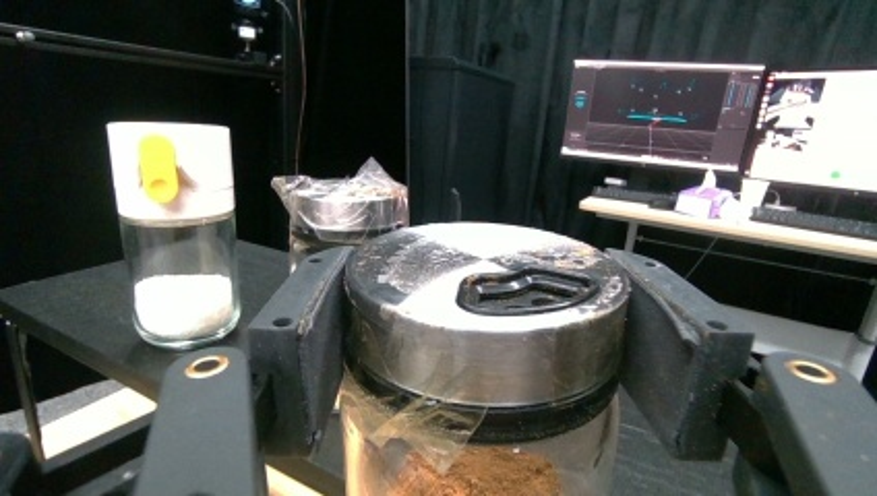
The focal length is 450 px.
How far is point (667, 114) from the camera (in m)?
1.565
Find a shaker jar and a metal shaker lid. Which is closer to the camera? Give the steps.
Shaker jar: pixel (168, 156), depth ~ 21.9 cm
Metal shaker lid: pixel (489, 300), depth ~ 7.6 cm
Comparison: 7.6 < 21.9
Answer: metal shaker lid
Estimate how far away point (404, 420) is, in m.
0.072
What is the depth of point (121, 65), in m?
1.057
